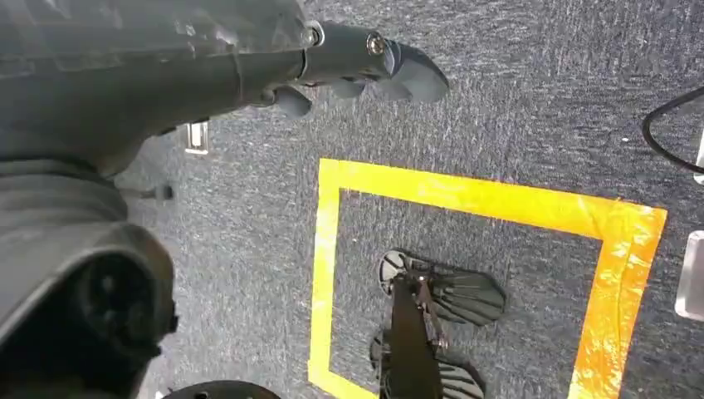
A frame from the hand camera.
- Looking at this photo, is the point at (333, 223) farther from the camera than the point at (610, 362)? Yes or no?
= Yes
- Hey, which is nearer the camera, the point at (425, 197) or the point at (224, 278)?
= point at (425, 197)
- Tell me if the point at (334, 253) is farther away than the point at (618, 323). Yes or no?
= Yes
